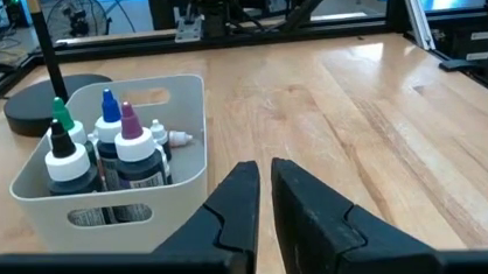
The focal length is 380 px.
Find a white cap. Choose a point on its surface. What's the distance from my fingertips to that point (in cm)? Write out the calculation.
Where the fingertips would meet: pixel (260, 169), depth ≈ 11.0 cm
White cap: pixel (68, 168), depth ≈ 25.6 cm
Ahead = object depth - fingertip depth = 25.6 - 11.0 = 14.6 cm
Right of the fingertips ≈ -11.7 cm
Down from the fingertips ≈ 2.5 cm
Straight-line distance = √(ahead² + right² + down²) = √(14.6² + (-11.7)² + 2.5²) = 18.9 cm
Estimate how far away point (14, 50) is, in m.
3.540
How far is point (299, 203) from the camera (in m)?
0.077
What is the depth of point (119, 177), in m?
0.279
